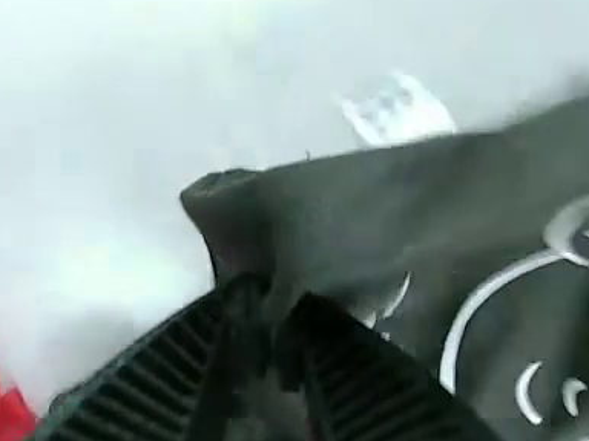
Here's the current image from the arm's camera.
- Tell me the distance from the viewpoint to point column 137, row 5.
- Around 28.1 centimeters.
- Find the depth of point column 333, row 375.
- Around 10.8 centimeters.
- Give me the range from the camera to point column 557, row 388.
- Around 23.1 centimeters.
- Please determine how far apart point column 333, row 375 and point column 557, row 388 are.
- Around 15.1 centimeters.
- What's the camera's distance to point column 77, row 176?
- Around 29.0 centimeters.
